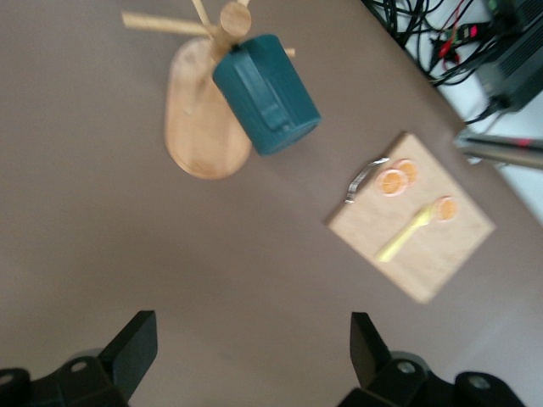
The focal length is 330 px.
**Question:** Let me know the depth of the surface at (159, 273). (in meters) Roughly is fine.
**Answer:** 0.60 m

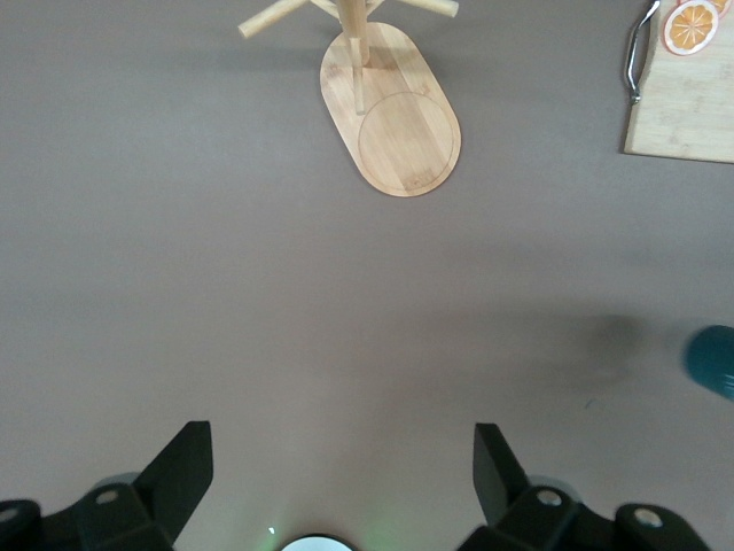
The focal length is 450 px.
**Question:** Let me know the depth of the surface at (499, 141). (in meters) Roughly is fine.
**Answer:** 0.57 m

